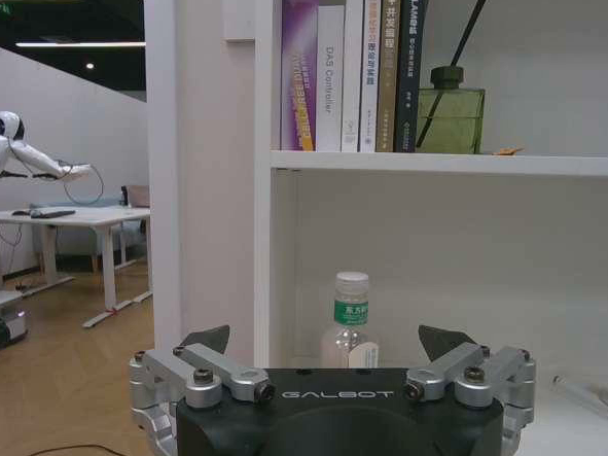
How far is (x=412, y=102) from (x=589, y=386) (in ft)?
1.700

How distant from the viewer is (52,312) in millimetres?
2963

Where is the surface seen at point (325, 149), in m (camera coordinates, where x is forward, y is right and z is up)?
(0.491, 0.026, 0.094)

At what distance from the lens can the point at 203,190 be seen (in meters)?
0.708

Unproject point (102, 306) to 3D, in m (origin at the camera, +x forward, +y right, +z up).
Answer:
(3.142, -1.583, -0.614)

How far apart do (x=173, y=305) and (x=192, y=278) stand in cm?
5.9

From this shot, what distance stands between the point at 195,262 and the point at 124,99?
552.1cm

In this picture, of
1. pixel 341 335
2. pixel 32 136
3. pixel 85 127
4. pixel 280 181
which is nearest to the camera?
pixel 341 335

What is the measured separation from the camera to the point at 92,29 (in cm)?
589.2

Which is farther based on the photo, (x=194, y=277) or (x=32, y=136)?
(x=32, y=136)

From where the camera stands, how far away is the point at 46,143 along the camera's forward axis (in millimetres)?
4180

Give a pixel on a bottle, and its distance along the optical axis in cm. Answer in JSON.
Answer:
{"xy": [349, 322], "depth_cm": 47.3}

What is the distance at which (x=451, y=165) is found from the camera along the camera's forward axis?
421 millimetres

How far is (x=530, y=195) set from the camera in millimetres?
646

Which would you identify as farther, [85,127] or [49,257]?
[85,127]

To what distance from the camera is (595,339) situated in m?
0.663

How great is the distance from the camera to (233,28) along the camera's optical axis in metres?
0.665

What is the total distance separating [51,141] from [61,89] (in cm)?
62.5
